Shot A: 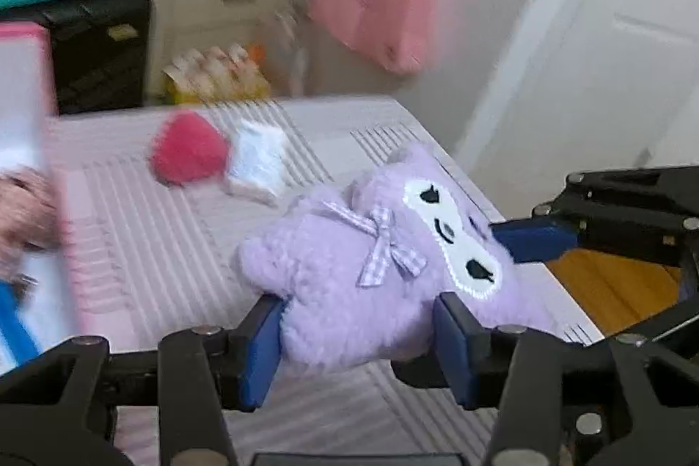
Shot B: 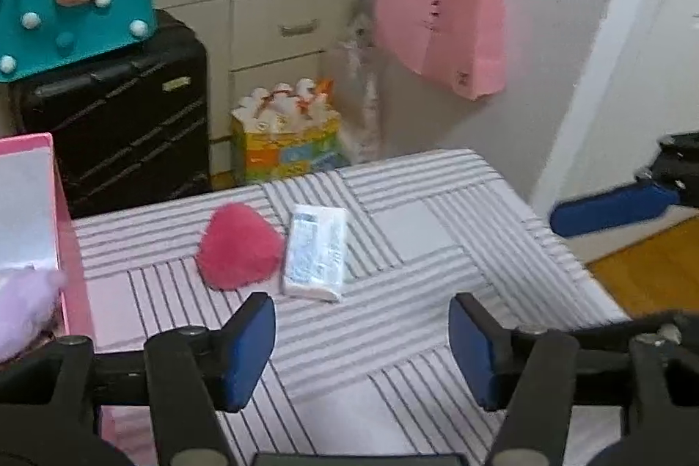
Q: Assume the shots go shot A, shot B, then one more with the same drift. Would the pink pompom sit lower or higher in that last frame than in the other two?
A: lower
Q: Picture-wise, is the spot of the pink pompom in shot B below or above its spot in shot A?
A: below
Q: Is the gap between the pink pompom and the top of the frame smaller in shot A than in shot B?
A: yes
